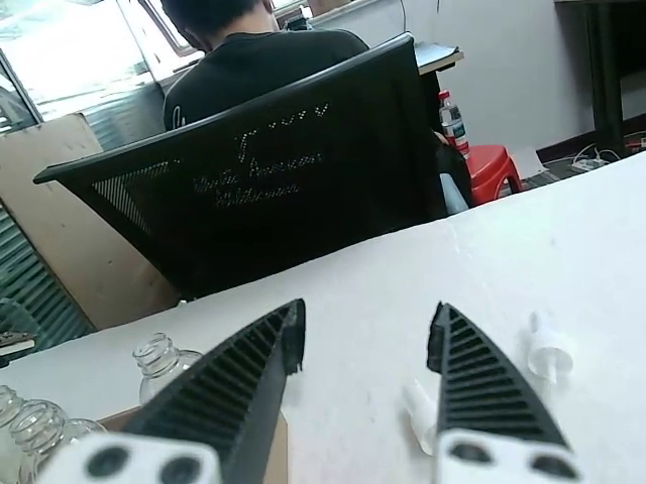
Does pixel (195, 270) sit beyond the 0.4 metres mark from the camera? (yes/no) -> yes
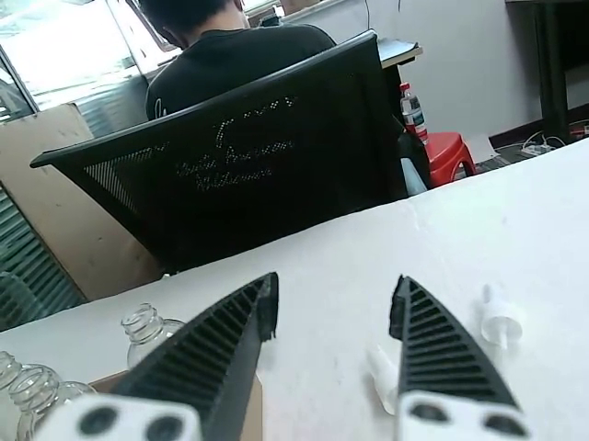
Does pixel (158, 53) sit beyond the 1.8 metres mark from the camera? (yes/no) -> yes
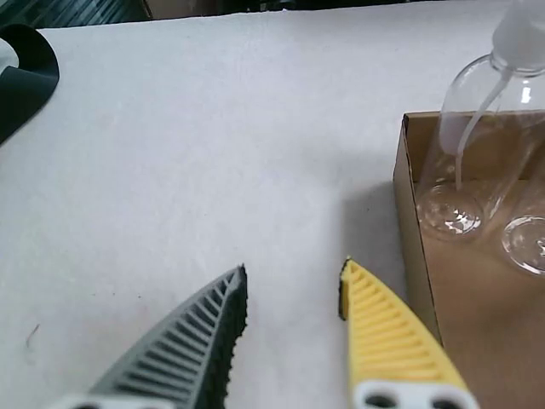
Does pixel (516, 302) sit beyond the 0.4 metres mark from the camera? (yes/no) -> no
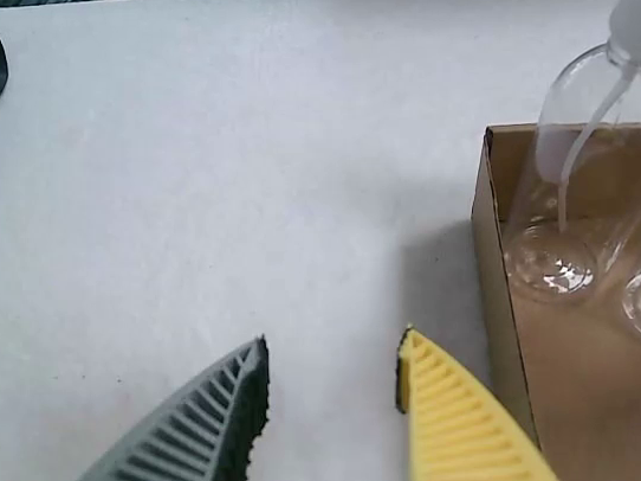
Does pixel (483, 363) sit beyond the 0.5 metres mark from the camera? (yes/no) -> no
